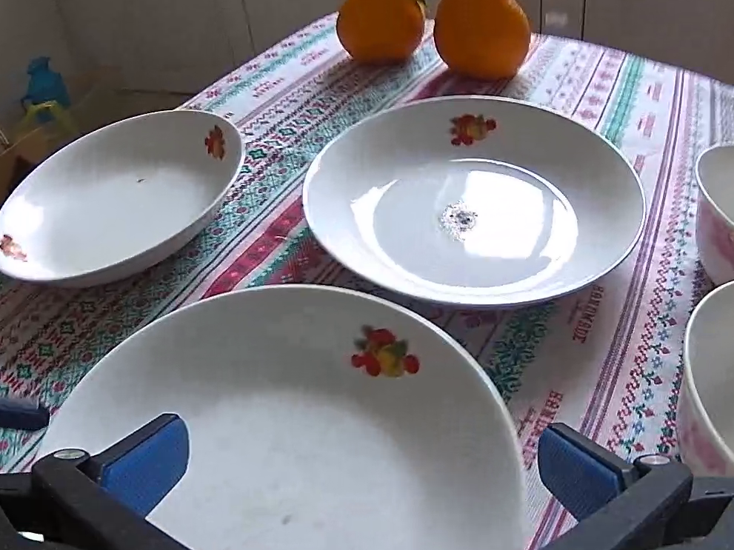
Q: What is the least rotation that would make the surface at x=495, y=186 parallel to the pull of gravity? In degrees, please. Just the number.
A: 87
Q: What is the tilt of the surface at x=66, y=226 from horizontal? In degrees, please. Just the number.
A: 8
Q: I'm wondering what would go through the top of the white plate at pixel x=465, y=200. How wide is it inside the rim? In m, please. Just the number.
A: 0.172
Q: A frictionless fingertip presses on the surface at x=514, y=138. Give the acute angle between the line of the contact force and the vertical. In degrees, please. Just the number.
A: 46
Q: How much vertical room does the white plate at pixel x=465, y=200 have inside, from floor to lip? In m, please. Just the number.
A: 0.030
